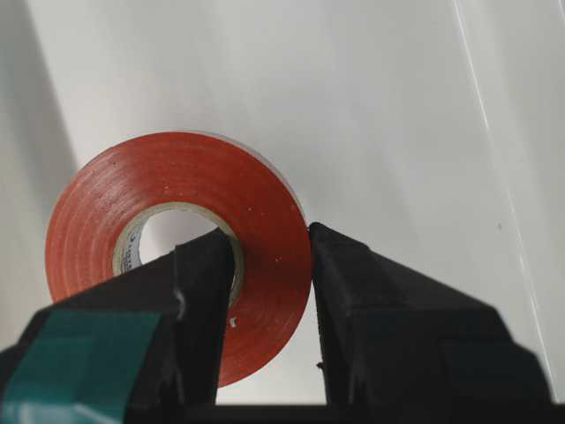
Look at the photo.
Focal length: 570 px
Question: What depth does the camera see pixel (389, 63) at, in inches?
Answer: 8.9 in

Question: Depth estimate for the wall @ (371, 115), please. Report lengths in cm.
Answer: 22.5 cm

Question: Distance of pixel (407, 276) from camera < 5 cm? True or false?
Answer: false

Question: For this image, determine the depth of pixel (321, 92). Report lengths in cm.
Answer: 22.2 cm

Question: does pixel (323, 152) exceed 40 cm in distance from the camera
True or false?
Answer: false

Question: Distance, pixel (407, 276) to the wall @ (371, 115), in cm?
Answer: 13.0 cm

